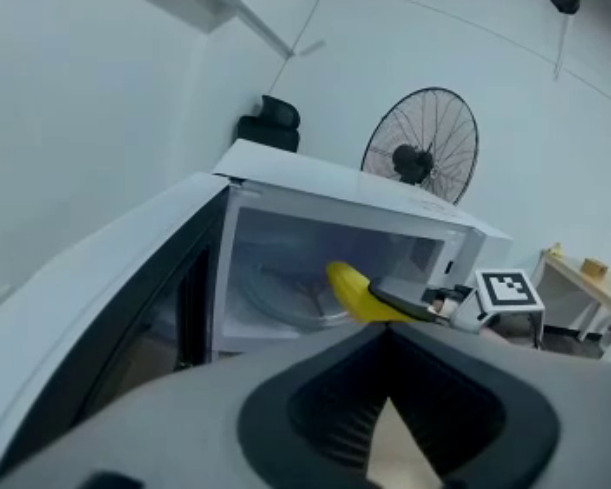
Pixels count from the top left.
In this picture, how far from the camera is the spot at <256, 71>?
Approx. 1.28 metres.
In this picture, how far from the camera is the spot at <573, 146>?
Approx. 1.17 metres.
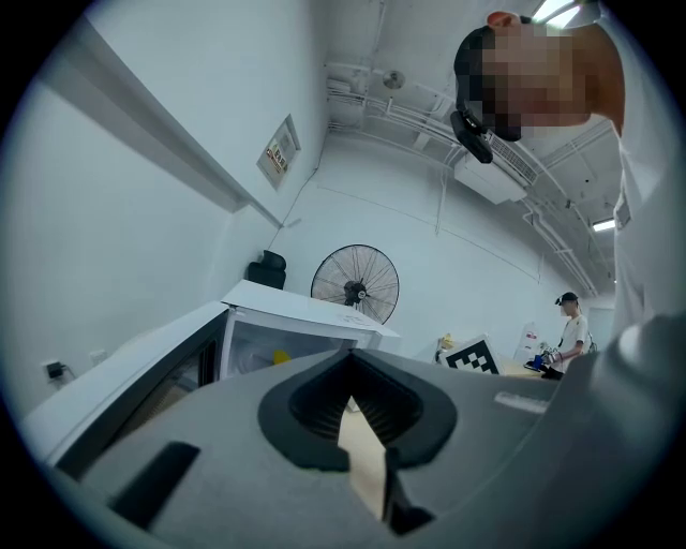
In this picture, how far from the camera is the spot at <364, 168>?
Approx. 1.92 metres.
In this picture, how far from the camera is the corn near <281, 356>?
Approx. 0.42 metres.
